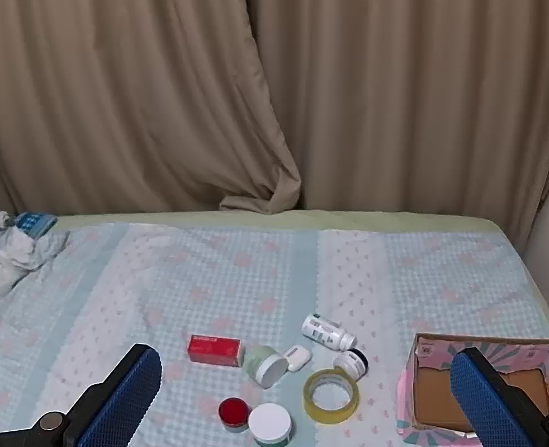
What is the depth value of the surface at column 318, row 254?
96.0cm.
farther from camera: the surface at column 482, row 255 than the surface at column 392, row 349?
Yes.
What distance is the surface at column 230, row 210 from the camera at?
118.8cm.
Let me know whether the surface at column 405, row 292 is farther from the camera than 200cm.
No.
